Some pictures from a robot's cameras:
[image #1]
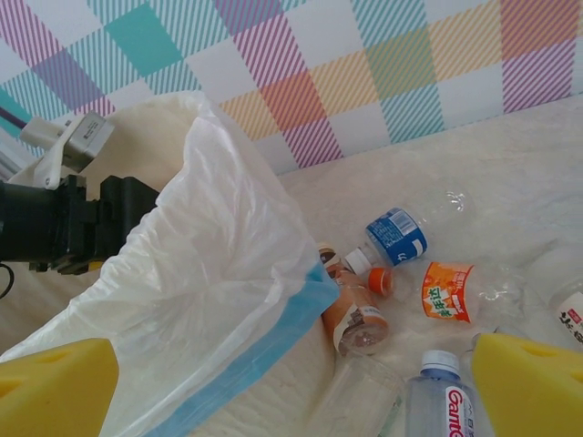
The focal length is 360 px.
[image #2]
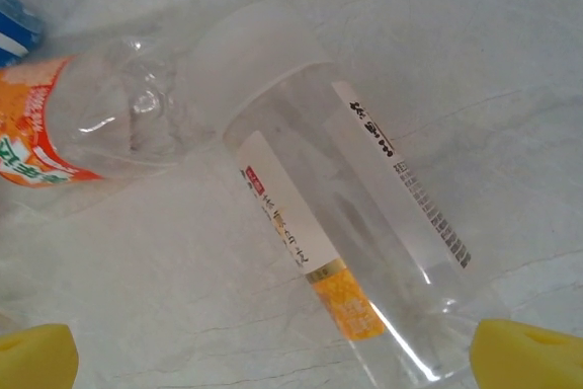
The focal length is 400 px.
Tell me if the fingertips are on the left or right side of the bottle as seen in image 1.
Left
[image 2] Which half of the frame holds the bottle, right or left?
Right
